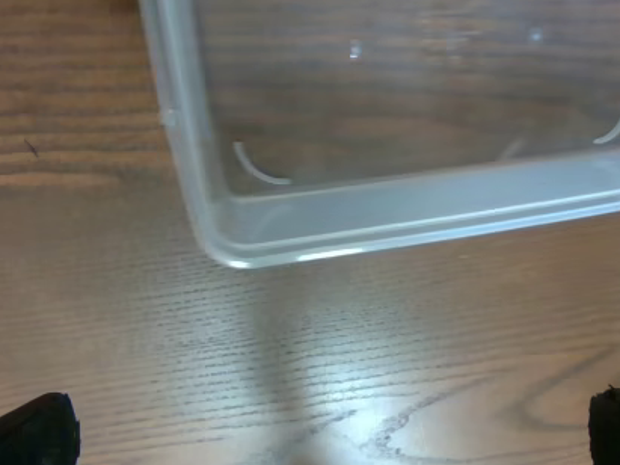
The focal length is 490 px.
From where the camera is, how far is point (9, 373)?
1.016 feet

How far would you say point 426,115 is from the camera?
30.9 cm

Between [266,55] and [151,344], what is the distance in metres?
0.19

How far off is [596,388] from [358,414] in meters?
0.20

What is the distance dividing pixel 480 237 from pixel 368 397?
5.51 inches

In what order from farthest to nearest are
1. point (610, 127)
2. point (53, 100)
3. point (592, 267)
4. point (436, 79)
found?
point (592, 267) → point (610, 127) → point (436, 79) → point (53, 100)

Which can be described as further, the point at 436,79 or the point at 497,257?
the point at 497,257

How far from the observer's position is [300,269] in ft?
1.06

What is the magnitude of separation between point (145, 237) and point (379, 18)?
0.627ft

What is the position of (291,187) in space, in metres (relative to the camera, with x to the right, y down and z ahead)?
(-0.010, -0.027, 0.307)

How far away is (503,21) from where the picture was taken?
0.991ft

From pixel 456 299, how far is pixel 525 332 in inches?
2.65

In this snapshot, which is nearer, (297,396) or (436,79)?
(436,79)

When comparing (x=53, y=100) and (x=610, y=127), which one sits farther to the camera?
(x=610, y=127)

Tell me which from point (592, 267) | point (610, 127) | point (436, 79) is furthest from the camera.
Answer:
point (592, 267)

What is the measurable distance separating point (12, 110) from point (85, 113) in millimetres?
36

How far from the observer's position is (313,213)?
0.914ft

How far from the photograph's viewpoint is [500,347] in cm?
35.7

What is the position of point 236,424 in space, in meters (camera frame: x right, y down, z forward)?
(-0.050, 0.133, 0.339)

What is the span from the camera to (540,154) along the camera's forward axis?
1.070 feet

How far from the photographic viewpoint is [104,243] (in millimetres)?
300

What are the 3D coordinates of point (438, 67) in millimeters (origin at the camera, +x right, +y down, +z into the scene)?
(81, -103, 303)

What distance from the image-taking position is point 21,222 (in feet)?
0.95
